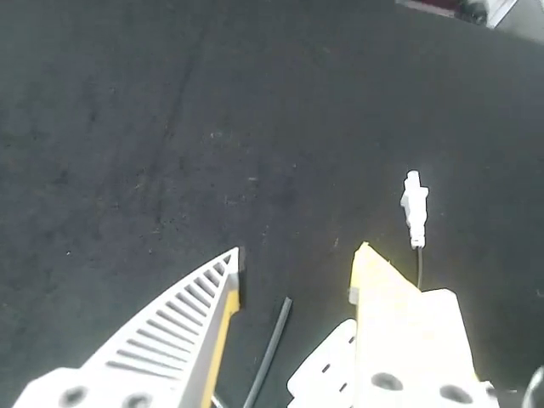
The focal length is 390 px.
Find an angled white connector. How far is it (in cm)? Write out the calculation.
Position in the image: (414, 197)
Opposite edges: (405, 209), (426, 210)
Size in the image = sqrt((426 - 405)^2 + (210 - 209)^2) = 21 px
Physical size ≈ 1.5 cm
Depth = focal length * physical size / size in the image = 390 * 1.5 / 21 = 27.9 cm
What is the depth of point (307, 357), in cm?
21.9
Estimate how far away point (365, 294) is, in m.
0.091
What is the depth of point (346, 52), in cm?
35.3
